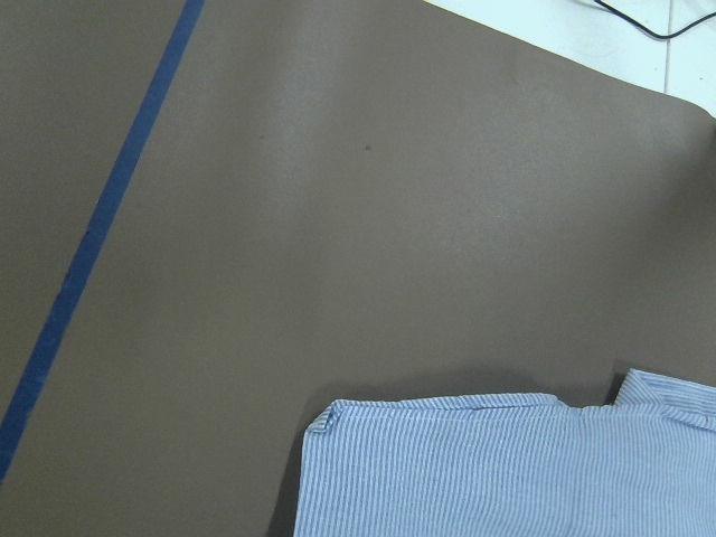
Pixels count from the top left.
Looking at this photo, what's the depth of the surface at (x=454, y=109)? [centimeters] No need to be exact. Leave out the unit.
33
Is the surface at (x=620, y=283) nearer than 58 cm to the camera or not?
yes
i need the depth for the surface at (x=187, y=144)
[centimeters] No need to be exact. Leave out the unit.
28
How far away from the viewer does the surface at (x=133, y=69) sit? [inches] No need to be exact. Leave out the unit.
11
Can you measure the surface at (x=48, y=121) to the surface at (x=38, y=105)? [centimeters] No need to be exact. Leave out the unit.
1
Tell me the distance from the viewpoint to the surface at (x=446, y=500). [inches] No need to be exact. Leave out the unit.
10
